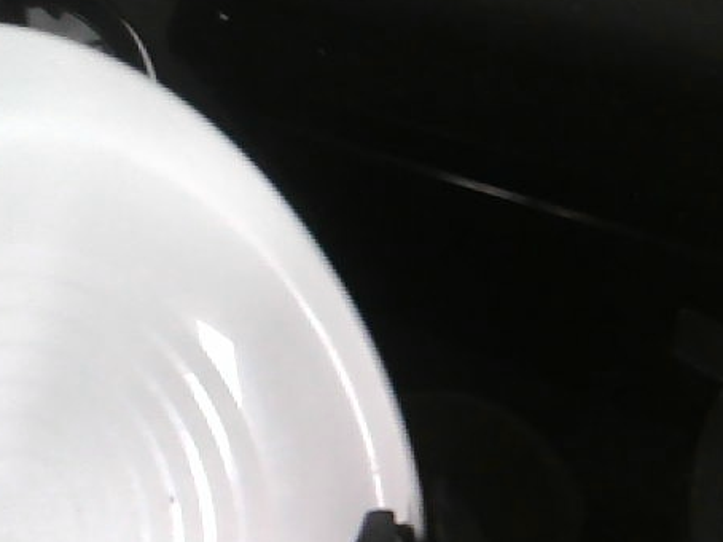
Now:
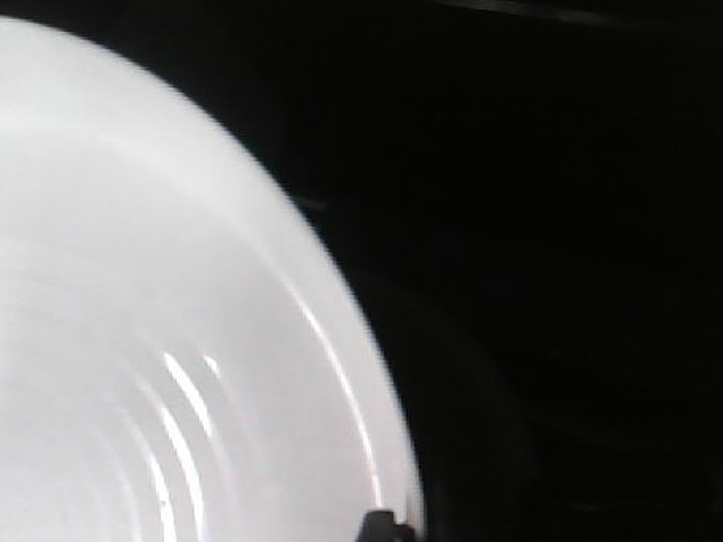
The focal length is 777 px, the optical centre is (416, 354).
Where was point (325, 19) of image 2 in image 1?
hidden
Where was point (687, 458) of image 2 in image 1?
out of view
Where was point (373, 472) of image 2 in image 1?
moved
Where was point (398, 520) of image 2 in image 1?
on the gripper
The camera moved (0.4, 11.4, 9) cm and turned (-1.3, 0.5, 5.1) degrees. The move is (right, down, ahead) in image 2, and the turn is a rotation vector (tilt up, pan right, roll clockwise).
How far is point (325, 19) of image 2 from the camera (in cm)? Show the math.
Match in image 1: hidden, so can't triangulate
Estimated depth ~ 20.0 cm
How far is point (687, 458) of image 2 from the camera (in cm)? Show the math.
Match in image 1: out of view, so can't triangulate
Estimated depth ~ 15.7 cm
